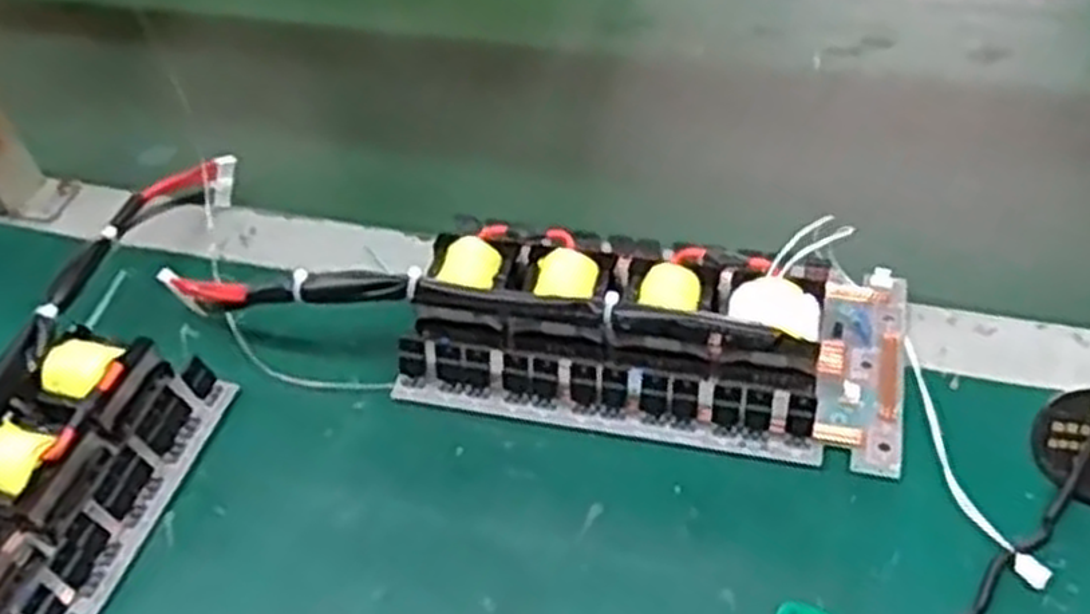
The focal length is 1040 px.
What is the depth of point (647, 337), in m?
0.58
